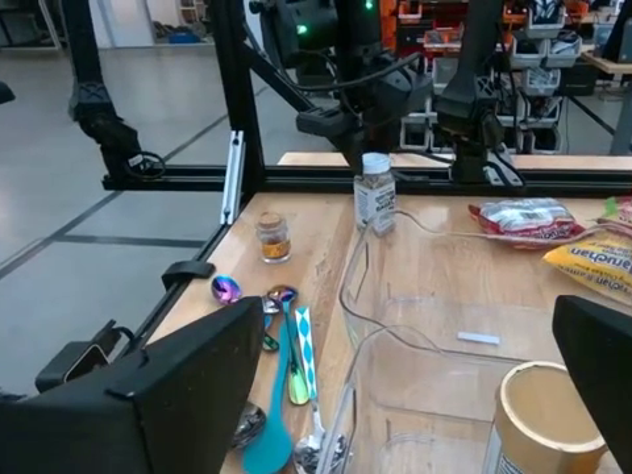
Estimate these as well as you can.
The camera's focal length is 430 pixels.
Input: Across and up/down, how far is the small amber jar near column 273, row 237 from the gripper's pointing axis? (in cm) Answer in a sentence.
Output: In the end effector's frame, pointing the fingers straight at the small amber jar near column 273, row 237 calls for a shift of 13.1 cm to the left and 13.1 cm down.
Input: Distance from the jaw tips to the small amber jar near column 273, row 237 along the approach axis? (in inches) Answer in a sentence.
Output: The forward offset of the small amber jar near column 273, row 237 from the gripper's fingertips along the gripper's pointing direction is 16.0 in.
